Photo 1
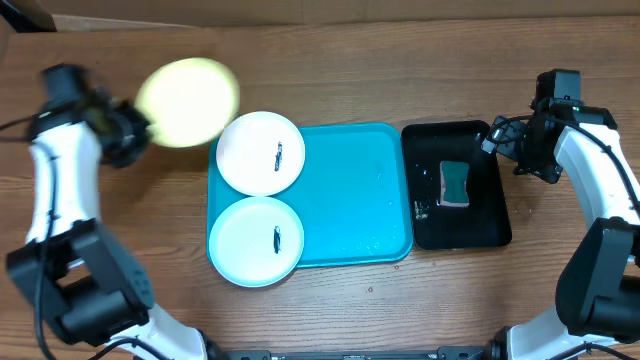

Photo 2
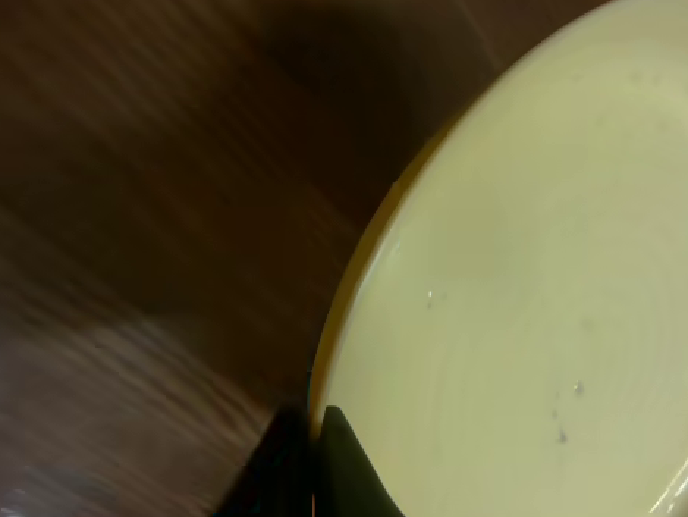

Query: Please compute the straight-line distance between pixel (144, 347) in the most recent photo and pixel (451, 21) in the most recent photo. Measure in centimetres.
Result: 21.6 cm
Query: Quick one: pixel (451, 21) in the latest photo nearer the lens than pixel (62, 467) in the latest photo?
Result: no
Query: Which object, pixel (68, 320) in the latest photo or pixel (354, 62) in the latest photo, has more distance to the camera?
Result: pixel (354, 62) in the latest photo
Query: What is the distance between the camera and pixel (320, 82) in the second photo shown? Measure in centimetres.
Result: 21.7 cm
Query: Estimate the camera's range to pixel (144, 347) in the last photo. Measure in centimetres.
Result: 20.0 cm
